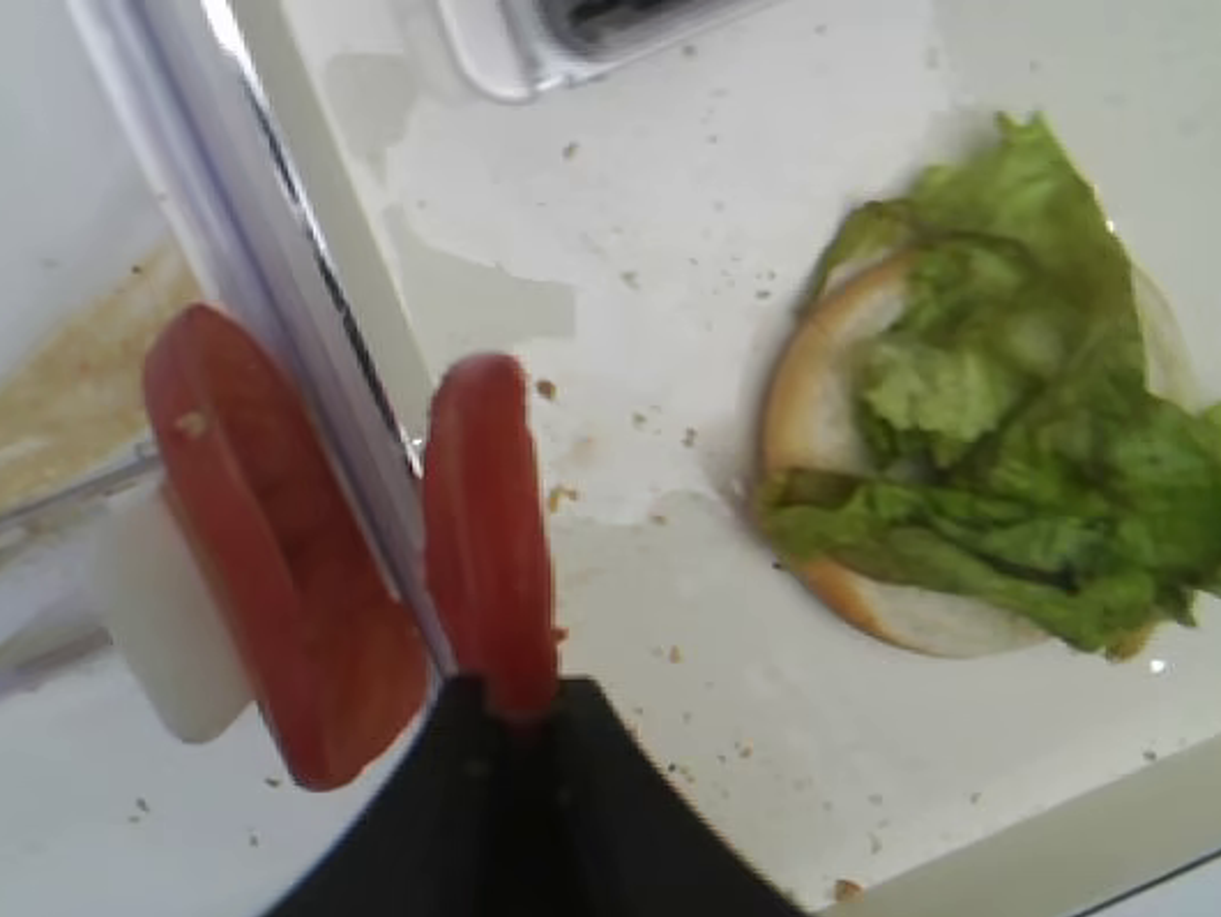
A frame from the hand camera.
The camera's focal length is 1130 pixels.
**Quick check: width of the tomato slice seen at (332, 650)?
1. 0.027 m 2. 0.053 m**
1.

